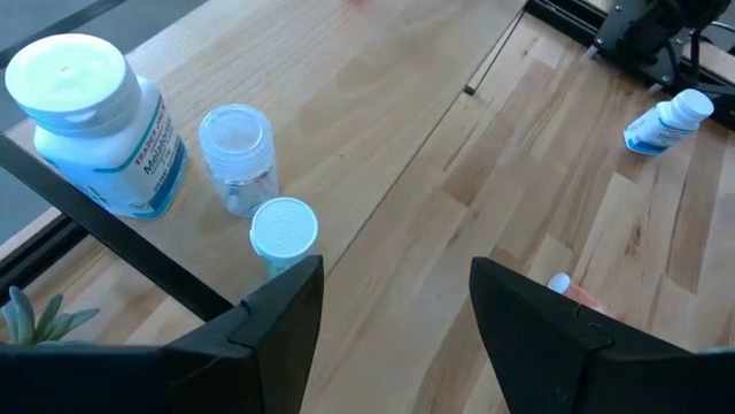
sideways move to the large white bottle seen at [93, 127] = 11.6 cm to the left.
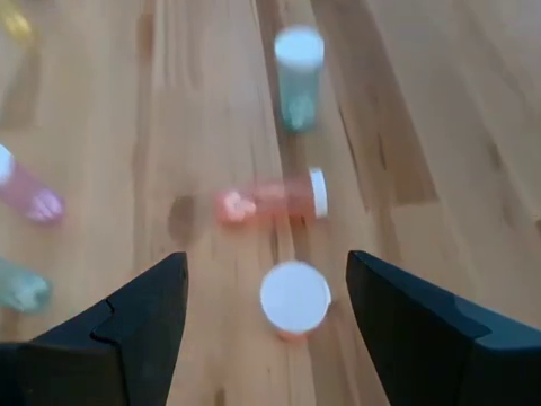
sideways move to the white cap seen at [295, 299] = 1.1 cm to the right.
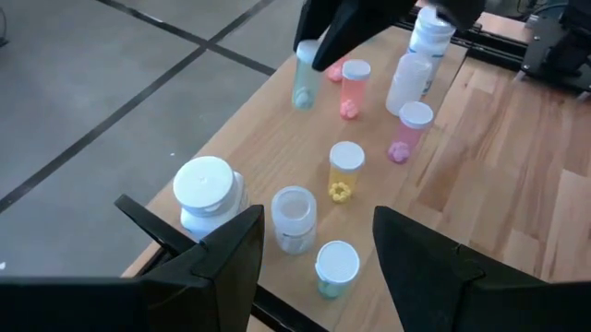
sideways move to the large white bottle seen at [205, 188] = 6.9 cm to the left.
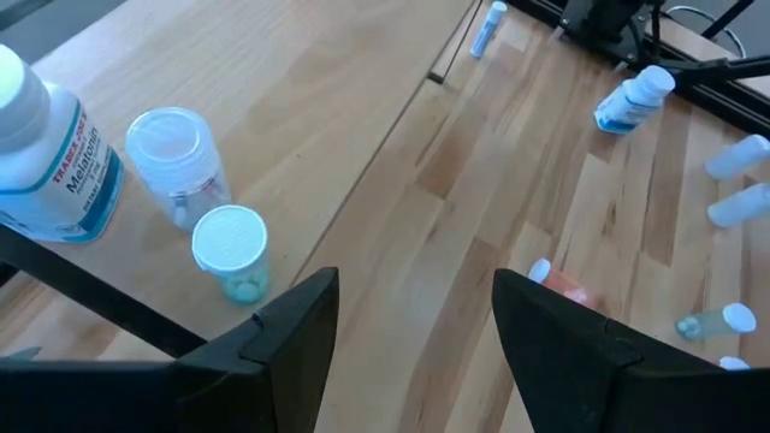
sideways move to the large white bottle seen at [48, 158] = 13.7 cm to the left.
